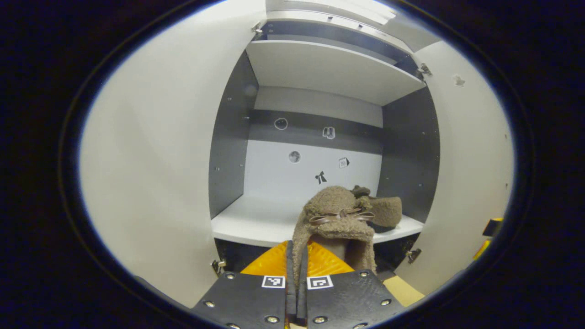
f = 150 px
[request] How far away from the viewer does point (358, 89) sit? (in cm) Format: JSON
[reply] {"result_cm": 42.3}
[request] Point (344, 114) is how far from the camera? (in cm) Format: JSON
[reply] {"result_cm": 49.5}
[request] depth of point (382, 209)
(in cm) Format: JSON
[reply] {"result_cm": 24.0}
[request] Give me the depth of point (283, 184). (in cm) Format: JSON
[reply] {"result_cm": 49.1}
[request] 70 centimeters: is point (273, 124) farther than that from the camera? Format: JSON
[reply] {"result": false}
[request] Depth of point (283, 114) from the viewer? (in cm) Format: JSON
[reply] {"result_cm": 46.8}
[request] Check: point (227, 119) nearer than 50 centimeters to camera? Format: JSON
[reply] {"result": true}
